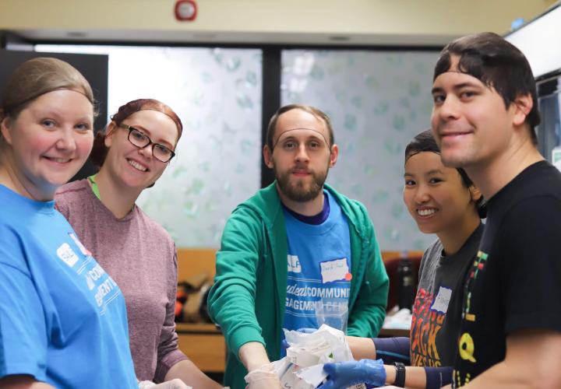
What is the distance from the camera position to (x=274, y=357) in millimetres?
2146

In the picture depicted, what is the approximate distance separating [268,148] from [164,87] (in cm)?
328

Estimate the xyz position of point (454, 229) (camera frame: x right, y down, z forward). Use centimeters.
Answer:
(46, 9, 183)

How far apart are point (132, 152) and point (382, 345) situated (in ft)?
3.05

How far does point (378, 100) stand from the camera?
5.47 m

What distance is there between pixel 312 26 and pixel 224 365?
2.54 m

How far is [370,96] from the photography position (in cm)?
547

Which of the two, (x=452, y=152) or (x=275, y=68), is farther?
(x=275, y=68)

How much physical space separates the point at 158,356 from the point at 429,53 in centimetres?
397

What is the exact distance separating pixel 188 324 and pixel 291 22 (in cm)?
231

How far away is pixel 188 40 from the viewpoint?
5359mm

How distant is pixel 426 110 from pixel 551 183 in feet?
14.2

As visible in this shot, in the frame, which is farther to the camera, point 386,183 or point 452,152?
point 386,183

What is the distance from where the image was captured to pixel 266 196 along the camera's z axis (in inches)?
88.0

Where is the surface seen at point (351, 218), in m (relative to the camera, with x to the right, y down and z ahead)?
(0.23, 0.08, 2.26)

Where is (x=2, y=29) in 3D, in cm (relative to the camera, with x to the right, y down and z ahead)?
(-203, -121, 510)

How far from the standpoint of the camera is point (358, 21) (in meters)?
5.05

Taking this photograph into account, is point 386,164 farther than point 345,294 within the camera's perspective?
Yes

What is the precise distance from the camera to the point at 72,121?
147 centimetres

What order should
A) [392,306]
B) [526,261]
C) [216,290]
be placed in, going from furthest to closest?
[392,306], [216,290], [526,261]

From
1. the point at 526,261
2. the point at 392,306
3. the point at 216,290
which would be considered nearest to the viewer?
the point at 526,261

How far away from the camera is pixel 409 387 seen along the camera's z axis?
163 centimetres

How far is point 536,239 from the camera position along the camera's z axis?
1178 millimetres
